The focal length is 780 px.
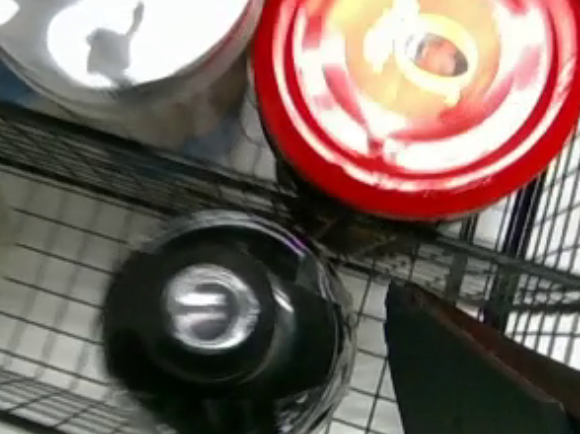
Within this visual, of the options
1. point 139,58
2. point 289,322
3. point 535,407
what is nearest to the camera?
point 535,407

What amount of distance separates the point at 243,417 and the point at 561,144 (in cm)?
9.3

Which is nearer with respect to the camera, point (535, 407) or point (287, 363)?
point (535, 407)

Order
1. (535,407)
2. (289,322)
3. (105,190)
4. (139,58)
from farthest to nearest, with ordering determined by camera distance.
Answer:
(105,190) → (289,322) → (139,58) → (535,407)

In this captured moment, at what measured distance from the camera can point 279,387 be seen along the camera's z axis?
0.18m

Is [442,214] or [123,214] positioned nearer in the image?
[442,214]

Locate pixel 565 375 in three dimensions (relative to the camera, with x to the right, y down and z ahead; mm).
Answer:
(34, 20, 104)

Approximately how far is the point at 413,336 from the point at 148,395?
7.2 centimetres

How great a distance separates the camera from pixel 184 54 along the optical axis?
153 millimetres

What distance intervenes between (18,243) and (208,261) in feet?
0.57

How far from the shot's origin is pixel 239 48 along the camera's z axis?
164 mm

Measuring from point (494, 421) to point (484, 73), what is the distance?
0.09m

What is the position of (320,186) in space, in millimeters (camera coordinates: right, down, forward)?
(6, -7, 169)

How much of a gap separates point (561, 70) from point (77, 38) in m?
0.10

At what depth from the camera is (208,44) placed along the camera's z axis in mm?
153

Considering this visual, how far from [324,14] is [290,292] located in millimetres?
64

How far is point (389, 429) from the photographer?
324mm

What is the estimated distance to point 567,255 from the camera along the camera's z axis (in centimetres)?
33.5

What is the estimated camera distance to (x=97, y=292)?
0.33 m

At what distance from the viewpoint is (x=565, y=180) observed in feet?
1.09

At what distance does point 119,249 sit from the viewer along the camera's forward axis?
1.075ft

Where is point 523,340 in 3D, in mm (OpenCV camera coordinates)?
(93, 49, 329)

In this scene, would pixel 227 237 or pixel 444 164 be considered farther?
pixel 227 237
